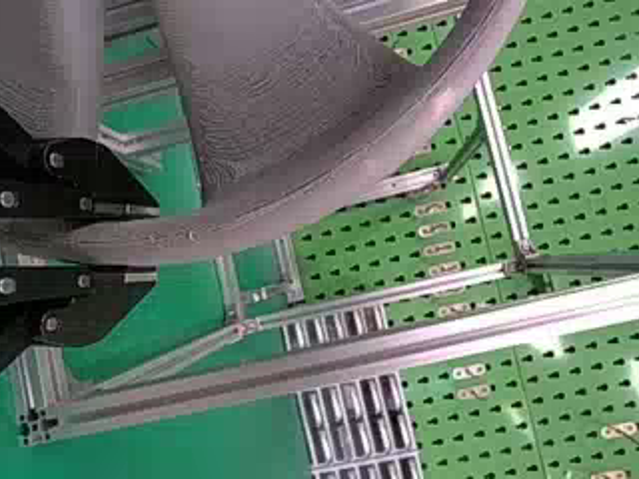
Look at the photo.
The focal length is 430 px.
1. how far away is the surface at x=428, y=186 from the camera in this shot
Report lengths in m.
The camera is separated from the surface at x=428, y=186 by 1.026 meters.
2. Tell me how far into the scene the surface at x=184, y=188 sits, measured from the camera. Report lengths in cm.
Measured from the camera, the surface at x=184, y=188 is 60.3 centimeters away.
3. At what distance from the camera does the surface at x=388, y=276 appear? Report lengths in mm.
Along the camera's viewing axis, the surface at x=388, y=276 is 1053 millimeters out.
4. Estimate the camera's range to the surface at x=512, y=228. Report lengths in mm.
Measured from the camera, the surface at x=512, y=228 is 590 millimeters away.
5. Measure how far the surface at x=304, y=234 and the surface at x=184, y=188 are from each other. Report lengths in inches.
As the crow flies, the surface at x=304, y=234 to the surface at x=184, y=188 is 19.9 inches.
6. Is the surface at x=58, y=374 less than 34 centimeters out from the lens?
yep
